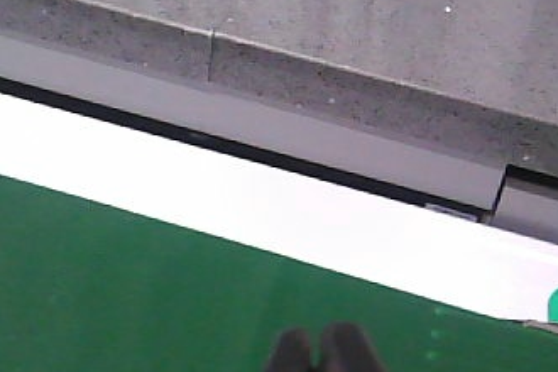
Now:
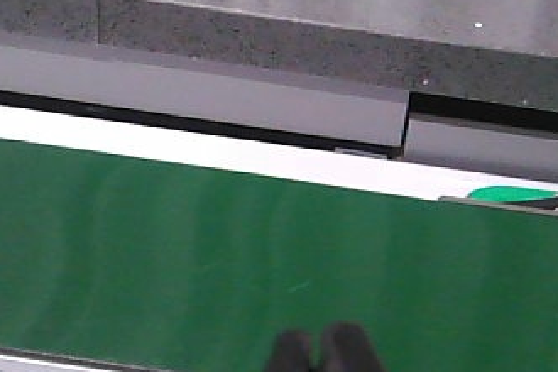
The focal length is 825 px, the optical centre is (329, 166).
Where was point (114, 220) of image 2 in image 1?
[211, 323]
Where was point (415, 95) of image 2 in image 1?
[513, 167]
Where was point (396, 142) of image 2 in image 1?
[488, 205]
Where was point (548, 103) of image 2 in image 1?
out of view
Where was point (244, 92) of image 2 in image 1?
[343, 141]
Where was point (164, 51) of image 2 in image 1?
[271, 95]
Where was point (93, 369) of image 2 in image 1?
out of view
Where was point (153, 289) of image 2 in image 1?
out of view
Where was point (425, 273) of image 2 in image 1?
out of view
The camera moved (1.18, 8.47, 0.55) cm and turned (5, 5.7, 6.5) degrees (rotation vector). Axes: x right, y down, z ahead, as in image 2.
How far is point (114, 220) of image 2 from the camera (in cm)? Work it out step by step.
In image 1: (211, 323)
Lens distortion: small
With the camera's turn undone = (211, 323) rotated by (-5, -5.7, -6.5) degrees = (146, 420)
Parallax in y = 420 − 220 = 200 px
Pixels from centre = 420 − 166 = 254 px
Depth = (focal length × move down − pixels from centre × move ahead) / parallax = (825 × 8.47 − 254 × 0.55) / 200 = (6987.75 − 139.7) / 200 = 6848.05 / 200 = 34.2 cm
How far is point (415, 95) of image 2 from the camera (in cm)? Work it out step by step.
In image 1: (513, 167)
Lens distortion: small
With the camera's turn undone = (513, 167) rotated by (-5, -5.7, -6.5) degrees = (432, 222)
Parallax in y = 222 − 95 = 127 px
Pixels from centre = 222 − 166 = 56 px
Depth = (focal length × move down − pixels from centre × move ahead) / parallax = (825 × 8.47 − 56 × 0.55) / 127 = (6987.75 − 30.8) / 127 = 6956.95 / 127 = 54.8 cm
